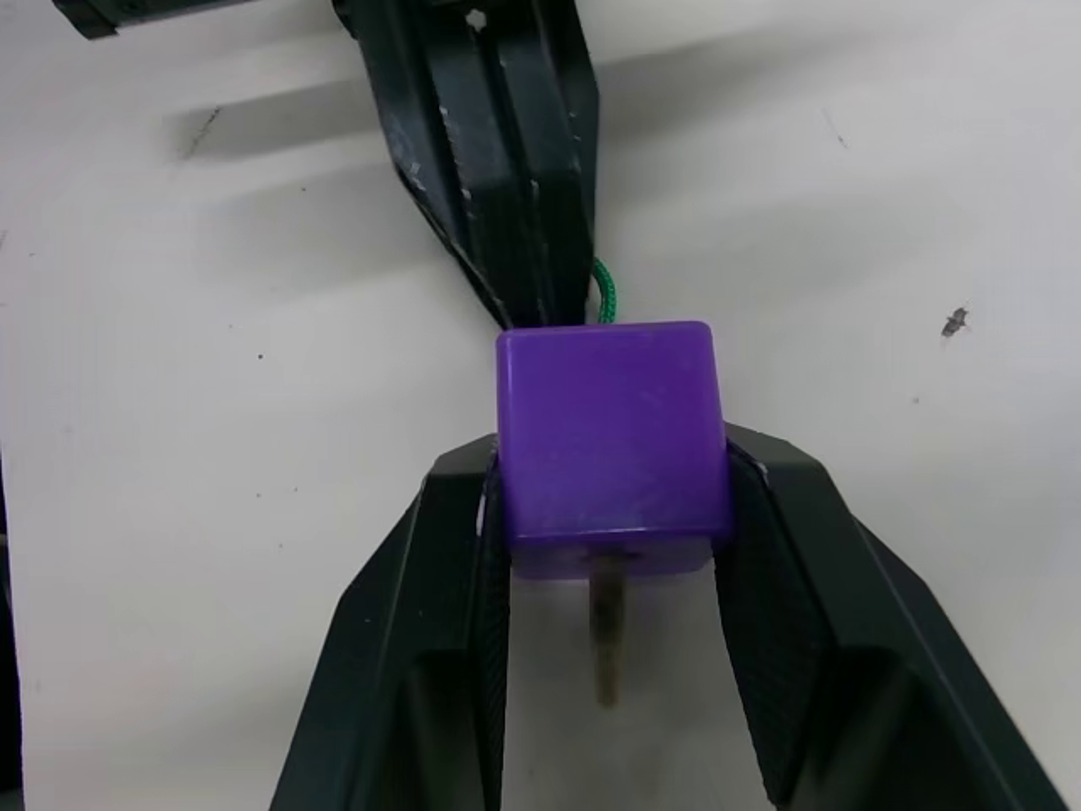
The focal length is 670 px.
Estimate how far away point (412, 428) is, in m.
0.111
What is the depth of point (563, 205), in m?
0.097
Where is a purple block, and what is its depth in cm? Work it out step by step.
Position in the image: (613, 463)
Opposite edges: (499, 455), (725, 445)
Apparent size = sqrt((725 - 499)^2 + (455 - 445)^2) = 226 px
Physical size: about 2.8 cm
Distance = focal length * physical size / apparent size = 670 * 2.8 / 226 = 8.3 cm
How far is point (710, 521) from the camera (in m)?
0.077
